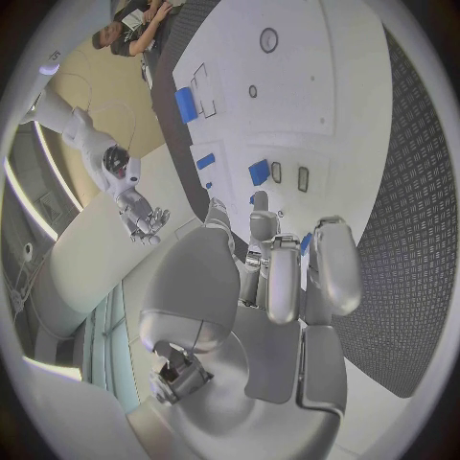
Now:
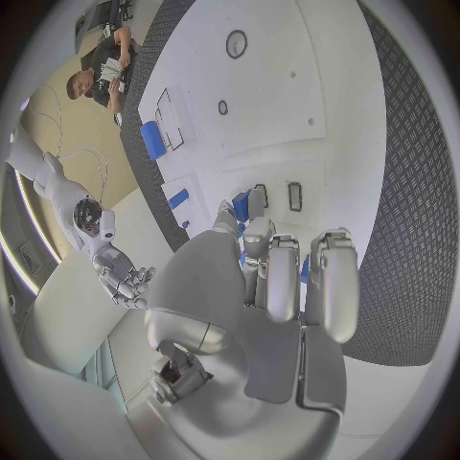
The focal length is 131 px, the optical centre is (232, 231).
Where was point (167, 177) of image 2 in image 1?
[196, 140]
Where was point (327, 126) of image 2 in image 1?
[336, 126]
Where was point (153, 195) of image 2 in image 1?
[180, 153]
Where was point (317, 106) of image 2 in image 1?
[329, 109]
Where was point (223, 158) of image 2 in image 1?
[249, 134]
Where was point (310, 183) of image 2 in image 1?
[316, 171]
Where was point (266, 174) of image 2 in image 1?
[282, 155]
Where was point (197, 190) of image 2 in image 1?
[223, 156]
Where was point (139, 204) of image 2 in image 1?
[163, 161]
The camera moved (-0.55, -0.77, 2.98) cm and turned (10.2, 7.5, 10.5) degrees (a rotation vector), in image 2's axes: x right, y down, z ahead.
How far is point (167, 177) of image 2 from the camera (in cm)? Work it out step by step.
Same point in image 1: (196, 140)
Lens distortion: too large to triangulate
Depth ≈ 26.4 cm
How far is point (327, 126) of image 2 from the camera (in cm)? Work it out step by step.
Same point in image 1: (336, 126)
Lens distortion: too large to triangulate
Depth ≈ 6.7 cm
